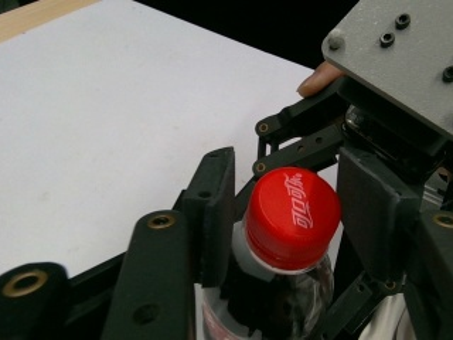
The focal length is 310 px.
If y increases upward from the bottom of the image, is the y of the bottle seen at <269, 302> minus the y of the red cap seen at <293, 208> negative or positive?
negative

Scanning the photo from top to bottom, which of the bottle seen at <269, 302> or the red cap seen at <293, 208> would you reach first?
the red cap

